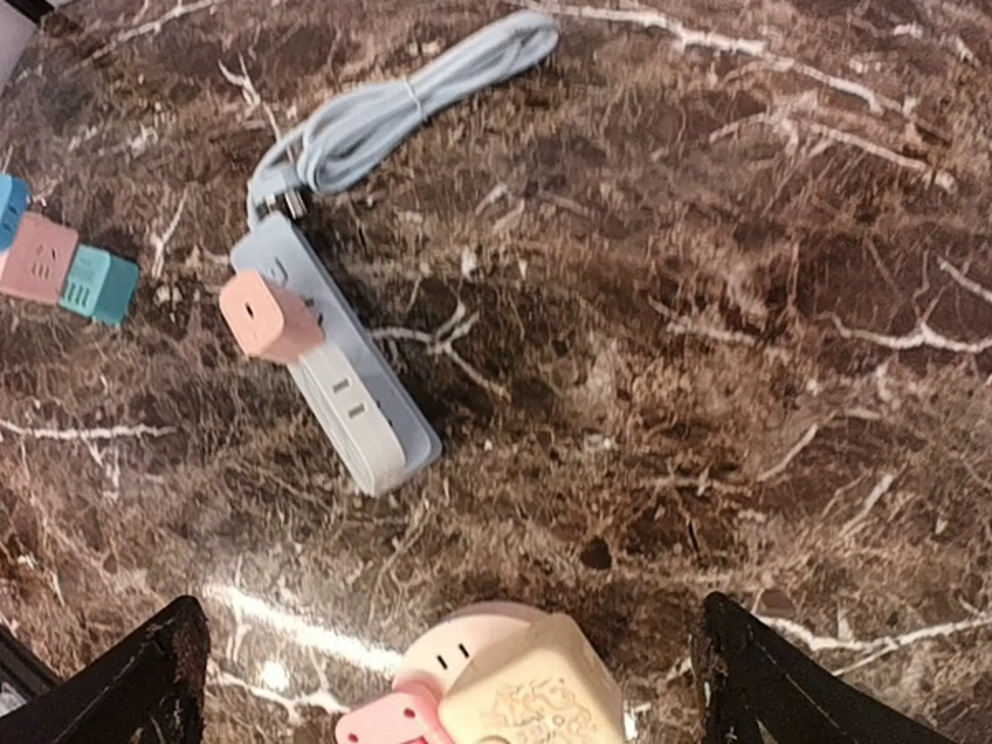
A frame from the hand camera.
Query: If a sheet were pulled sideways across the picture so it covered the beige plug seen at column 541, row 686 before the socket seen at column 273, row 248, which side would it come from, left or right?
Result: Right.
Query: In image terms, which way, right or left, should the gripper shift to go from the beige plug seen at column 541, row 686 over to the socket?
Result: Left.
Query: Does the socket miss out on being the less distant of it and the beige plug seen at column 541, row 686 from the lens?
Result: Yes.
